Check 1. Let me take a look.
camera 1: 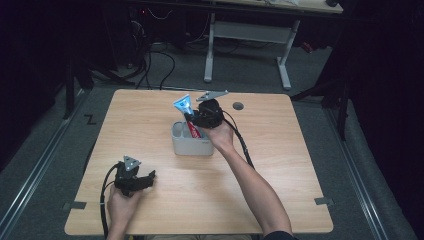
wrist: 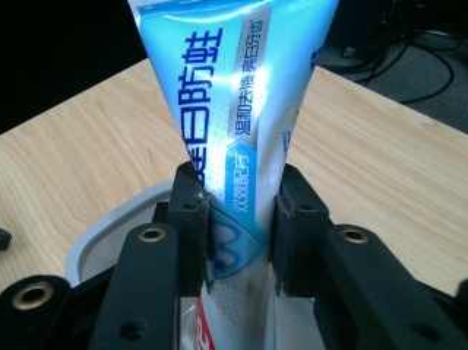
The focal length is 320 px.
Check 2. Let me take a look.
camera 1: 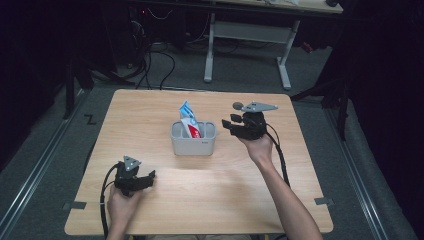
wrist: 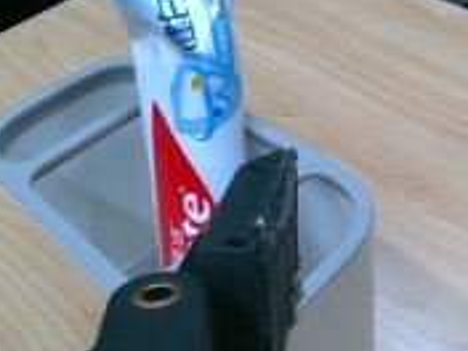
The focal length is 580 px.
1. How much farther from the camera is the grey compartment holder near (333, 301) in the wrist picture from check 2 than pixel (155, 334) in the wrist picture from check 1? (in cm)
12.7 centimetres
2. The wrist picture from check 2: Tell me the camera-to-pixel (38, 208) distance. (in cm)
About 20.4 centimetres
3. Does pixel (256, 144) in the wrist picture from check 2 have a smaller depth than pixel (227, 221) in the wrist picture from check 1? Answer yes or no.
No
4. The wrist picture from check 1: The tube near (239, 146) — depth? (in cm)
About 8.2 centimetres
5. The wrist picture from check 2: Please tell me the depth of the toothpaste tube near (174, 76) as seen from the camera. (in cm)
About 20.5 centimetres
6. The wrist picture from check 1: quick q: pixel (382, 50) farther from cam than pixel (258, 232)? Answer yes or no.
Yes
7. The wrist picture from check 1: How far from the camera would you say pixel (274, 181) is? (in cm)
About 8.6 centimetres
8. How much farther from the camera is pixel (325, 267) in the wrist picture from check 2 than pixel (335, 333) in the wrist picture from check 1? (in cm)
9.7 centimetres
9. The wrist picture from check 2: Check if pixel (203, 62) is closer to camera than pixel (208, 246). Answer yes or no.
No
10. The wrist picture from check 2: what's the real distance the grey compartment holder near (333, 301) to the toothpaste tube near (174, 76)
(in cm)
About 9.3 centimetres
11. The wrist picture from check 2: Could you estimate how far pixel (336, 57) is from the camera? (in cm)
About 41.4 centimetres
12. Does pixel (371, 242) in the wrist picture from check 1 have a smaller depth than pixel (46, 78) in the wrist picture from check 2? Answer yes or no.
Yes
